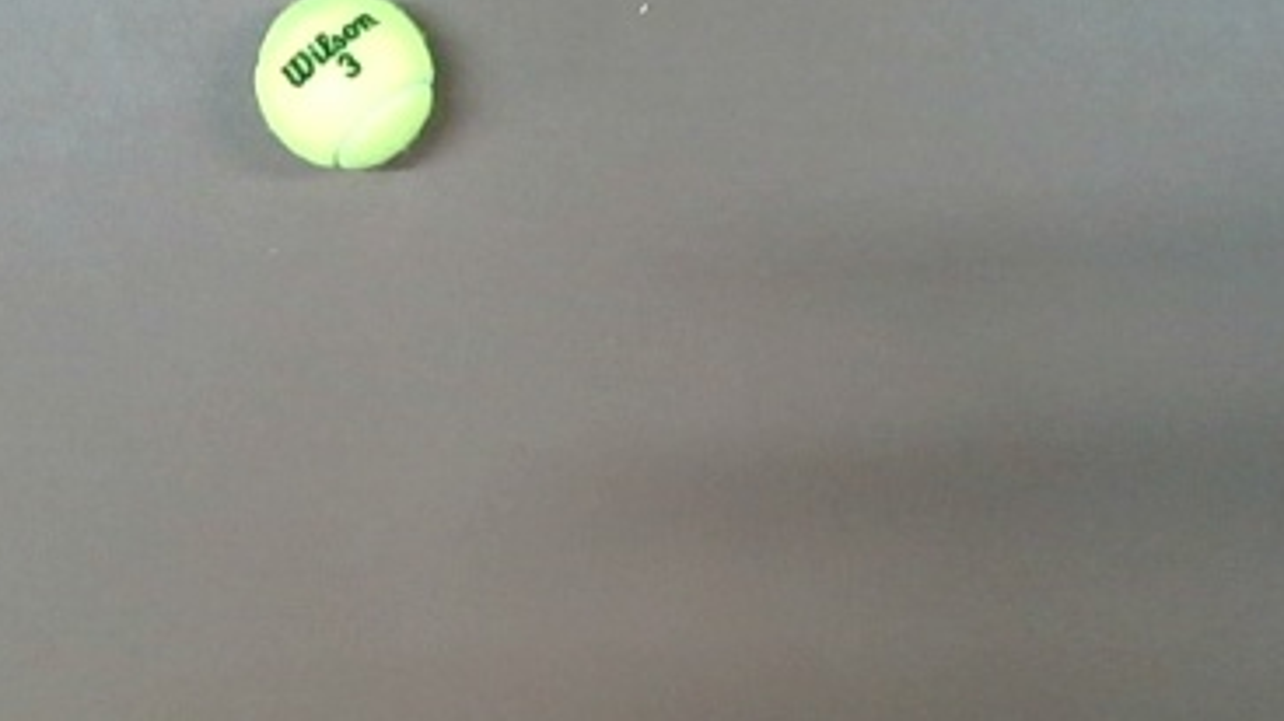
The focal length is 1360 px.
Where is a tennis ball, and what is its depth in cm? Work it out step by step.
Location: (344, 71)
Edge pixels: (257, 78), (432, 78)
Span in pixels = 432 − 257 = 175 px
Actual span ≈ 6.6 cm
Depth = focal length × actual span ÷ span in pixels = 1360 × 6.6 ÷ 175 = 51.3 cm
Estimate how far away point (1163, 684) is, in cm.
61.2
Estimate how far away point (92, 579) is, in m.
0.61
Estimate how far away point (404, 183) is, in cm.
57.2
